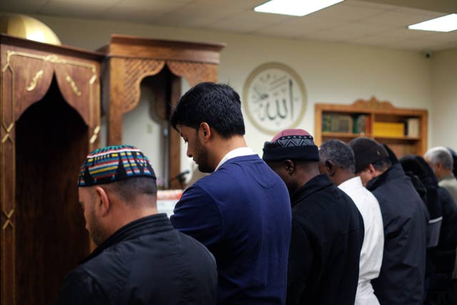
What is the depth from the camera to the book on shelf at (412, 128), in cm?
814.1
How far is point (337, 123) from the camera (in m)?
7.61
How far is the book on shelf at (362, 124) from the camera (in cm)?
773.0
